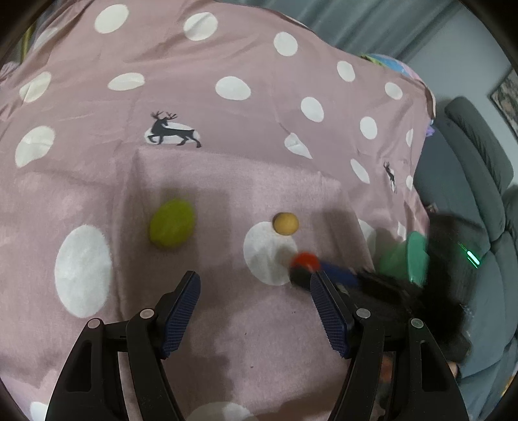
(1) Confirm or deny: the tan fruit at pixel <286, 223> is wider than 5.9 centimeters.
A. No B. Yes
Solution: A
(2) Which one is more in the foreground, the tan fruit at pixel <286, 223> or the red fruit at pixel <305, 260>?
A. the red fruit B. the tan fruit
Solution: A
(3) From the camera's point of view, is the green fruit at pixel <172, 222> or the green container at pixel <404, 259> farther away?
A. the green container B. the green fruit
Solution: A
